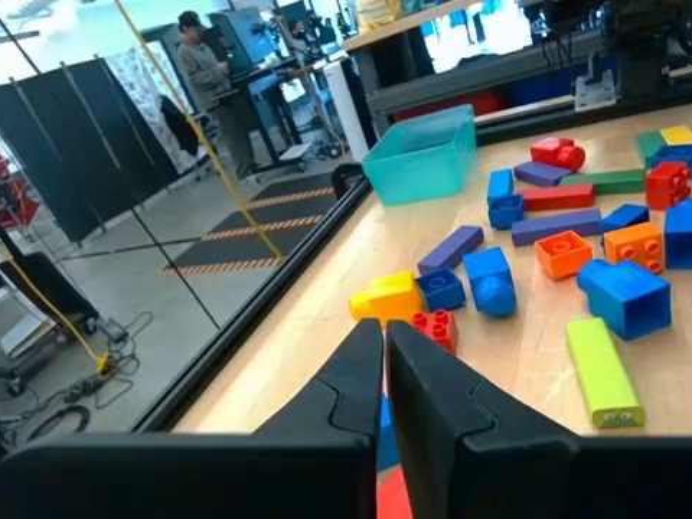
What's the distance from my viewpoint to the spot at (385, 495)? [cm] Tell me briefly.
Close to 24.8 cm.

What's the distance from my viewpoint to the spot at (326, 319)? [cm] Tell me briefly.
Close to 43.3 cm.

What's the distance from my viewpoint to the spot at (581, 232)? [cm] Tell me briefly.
Close to 40.2 cm.

